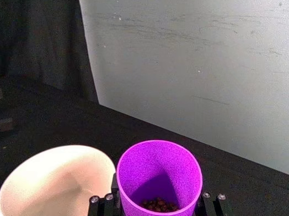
Taking 40 centimeters as the threshold, is the cup @ (159,180) beyond it from the camera?
a: Yes
b: No
b
How much distance separates the camera from pixel (25,95)?
a: 129.6 centimeters
b: 265.6 centimeters
c: 63.2 centimeters
d: 544.3 centimeters
c
how much further back is pixel (174,103) compared to pixel (266,140)
a: 23.6 centimeters
b: 7.5 centimeters
c: 4.2 centimeters
d: 13.3 centimeters
d
Which of pixel (198,95) and pixel (101,90) is the camera farther from?
a: pixel (198,95)
b: pixel (101,90)
b
Of pixel (156,75) and pixel (244,167), which has the smaller depth?
a: pixel (156,75)
b: pixel (244,167)
b
What's the spatial distance between pixel (25,95) and the cup @ (159,180)?
a: 597.6 centimeters
b: 59.7 centimeters
c: 128.6 centimeters
d: 277.2 centimeters
b
